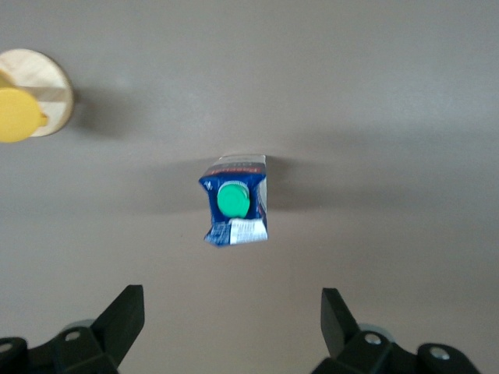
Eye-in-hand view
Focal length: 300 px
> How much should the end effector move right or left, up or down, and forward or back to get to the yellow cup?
259 millimetres to the left, 133 millimetres up, 197 millimetres forward
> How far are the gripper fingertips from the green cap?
147 millimetres
